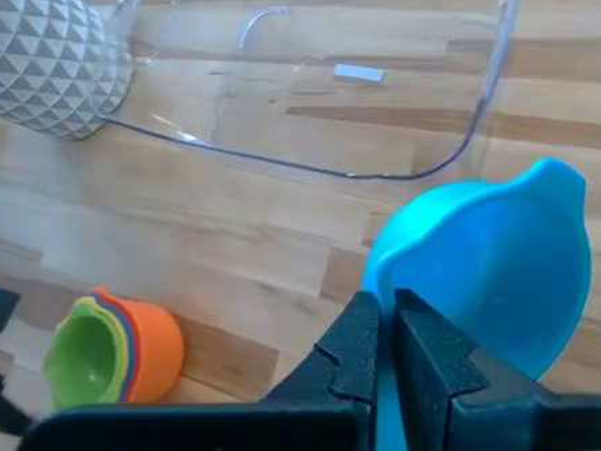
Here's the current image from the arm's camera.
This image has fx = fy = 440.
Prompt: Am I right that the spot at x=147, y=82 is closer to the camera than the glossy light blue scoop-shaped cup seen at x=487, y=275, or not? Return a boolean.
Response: false

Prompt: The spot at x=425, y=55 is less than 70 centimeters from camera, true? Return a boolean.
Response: true

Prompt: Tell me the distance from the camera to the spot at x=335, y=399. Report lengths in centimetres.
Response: I'd estimate 5.8 centimeters.

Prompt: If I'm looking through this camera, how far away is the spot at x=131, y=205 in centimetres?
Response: 41.9 centimeters or so.

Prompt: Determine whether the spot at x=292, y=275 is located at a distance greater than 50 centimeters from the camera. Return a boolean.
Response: false

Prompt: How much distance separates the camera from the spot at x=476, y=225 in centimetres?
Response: Looks like 12.1 centimeters.

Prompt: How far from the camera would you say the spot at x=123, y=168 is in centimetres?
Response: About 43.4 centimeters.

